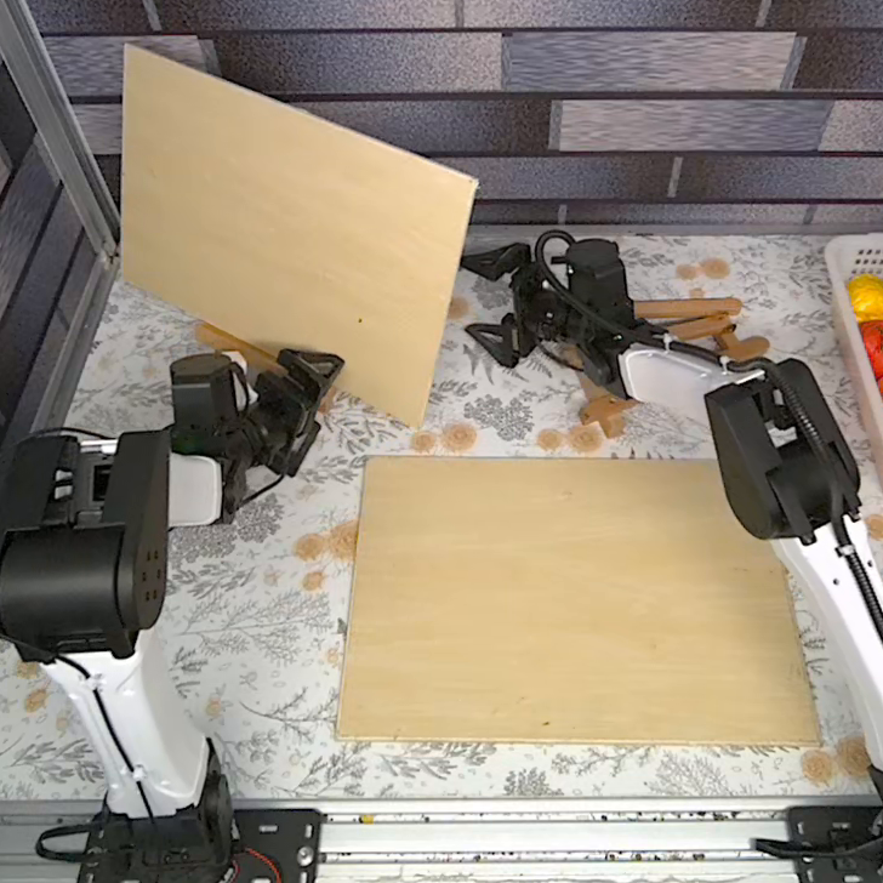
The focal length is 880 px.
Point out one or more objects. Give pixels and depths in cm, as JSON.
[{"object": "yellow toy lemon", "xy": [872, 301], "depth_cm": 106.5}]
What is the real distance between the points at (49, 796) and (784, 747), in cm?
66.9
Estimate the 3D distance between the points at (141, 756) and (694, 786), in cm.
48.5
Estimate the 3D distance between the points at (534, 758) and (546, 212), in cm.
71.8
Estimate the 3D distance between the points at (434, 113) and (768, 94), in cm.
42.3
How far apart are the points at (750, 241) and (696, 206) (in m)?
0.09
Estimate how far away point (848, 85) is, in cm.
110.5
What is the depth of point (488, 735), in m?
0.81
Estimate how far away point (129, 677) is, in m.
0.55
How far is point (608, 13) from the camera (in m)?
1.03
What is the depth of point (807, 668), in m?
0.85
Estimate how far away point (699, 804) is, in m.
0.79
